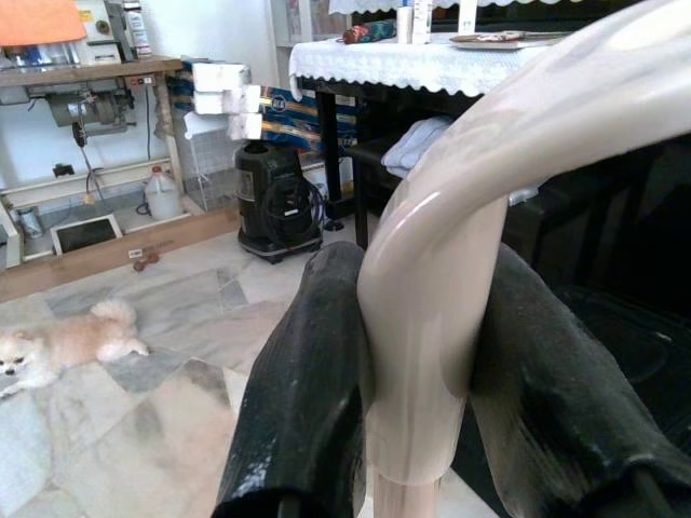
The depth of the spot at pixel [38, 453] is 0.953 m.
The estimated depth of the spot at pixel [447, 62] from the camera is 1.074 m.
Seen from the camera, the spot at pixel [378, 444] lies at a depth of 0.092 m.
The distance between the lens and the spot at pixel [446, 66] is 1.081 m.
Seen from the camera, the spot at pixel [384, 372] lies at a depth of 0.074 m.
